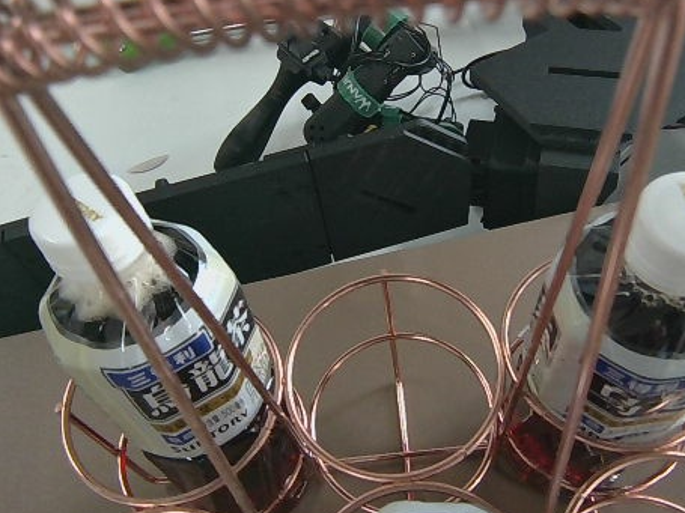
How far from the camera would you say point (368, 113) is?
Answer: 54.0 centimeters
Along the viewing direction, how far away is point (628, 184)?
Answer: 11.2 centimeters
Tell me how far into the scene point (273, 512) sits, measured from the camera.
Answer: 33.2 centimeters
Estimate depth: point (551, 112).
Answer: 45.4 centimeters
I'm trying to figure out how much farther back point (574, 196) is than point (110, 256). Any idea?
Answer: 24.4 centimeters
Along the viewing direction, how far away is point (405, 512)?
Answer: 18.2 centimeters
